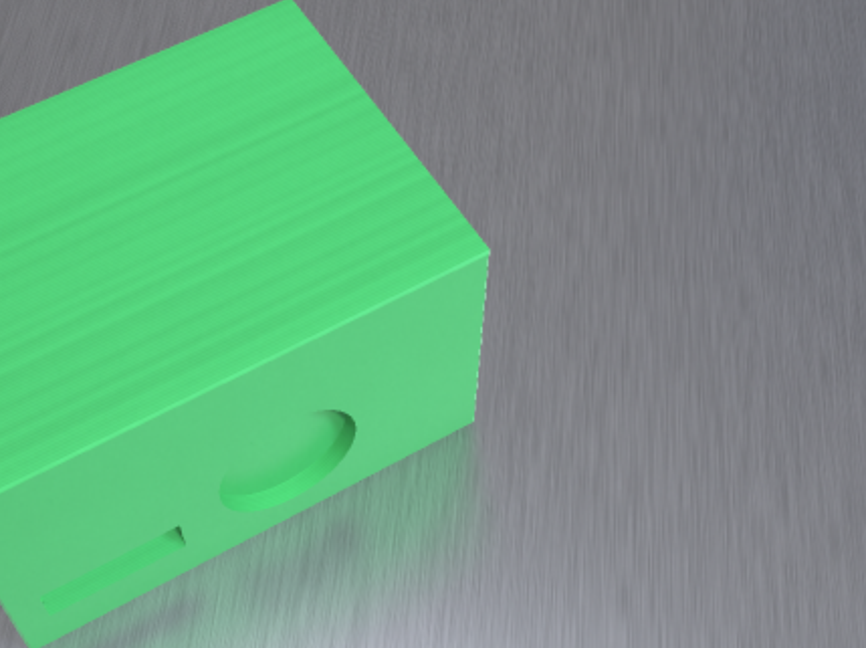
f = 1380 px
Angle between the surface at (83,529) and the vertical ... 0 degrees
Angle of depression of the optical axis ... 56 degrees
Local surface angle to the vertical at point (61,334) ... 90 degrees
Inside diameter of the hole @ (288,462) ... 3 cm
